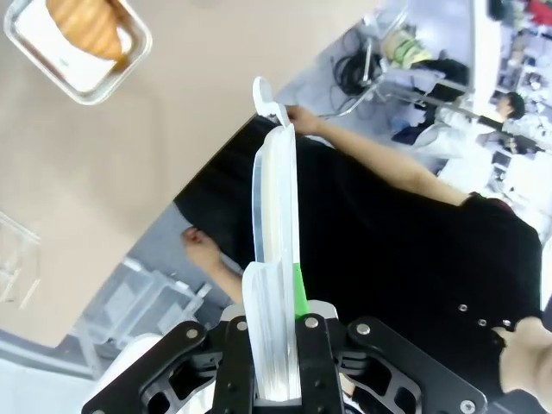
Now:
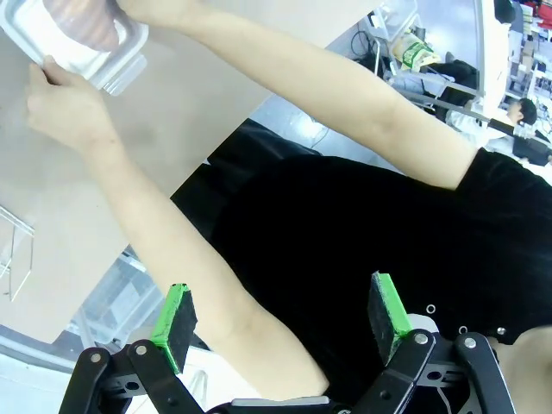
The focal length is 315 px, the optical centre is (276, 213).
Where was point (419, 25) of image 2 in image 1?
[410, 23]
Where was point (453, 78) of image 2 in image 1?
[443, 75]
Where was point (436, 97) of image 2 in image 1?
[426, 93]
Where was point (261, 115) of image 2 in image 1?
hidden
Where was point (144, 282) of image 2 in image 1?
[138, 281]
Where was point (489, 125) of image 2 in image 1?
[478, 121]
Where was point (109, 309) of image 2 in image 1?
[104, 309]
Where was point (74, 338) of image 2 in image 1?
[72, 340]
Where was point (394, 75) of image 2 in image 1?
[385, 72]
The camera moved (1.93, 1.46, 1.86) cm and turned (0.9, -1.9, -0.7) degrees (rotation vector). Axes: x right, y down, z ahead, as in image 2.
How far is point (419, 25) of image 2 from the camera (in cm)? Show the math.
In image 1: (410, 23)
Lens distortion: too large to triangulate
Depth by eye ≈ 219.6 cm
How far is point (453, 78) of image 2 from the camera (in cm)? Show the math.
In image 1: (443, 75)
Lens distortion: too large to triangulate
Depth by eye ≈ 251.1 cm
